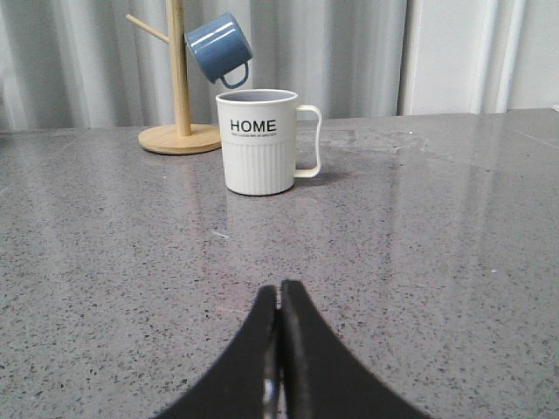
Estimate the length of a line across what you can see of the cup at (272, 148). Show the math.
Real span ≈ 11.2 cm
Edge pixels: (266, 89), (278, 192)
Span in the image = √((278 - 266)² + (192 - 89)²) = 104 px
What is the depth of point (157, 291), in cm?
27.4
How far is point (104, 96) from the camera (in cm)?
70.7
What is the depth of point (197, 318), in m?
0.249
